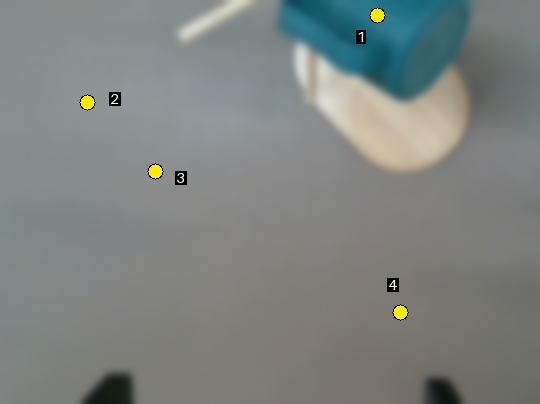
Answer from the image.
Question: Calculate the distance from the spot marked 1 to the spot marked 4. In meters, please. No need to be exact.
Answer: Looks like 0.40 m.

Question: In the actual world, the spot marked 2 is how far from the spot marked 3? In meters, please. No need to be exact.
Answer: I get 0.13 m.

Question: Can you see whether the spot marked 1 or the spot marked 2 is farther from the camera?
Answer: The spot marked 2 is more distant.

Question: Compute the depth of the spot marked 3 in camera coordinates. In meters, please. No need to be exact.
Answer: I'd estimate 0.65 m.

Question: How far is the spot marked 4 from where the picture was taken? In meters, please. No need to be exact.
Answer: 0.59 m from the camera.

